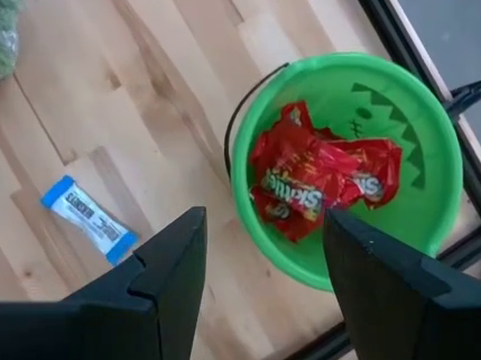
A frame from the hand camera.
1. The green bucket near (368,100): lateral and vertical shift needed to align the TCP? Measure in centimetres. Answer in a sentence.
9.5 cm to the right and 0.1 cm up should do it.
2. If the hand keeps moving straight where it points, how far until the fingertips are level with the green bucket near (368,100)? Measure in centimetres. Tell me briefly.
20.4 cm in the pointing direction.
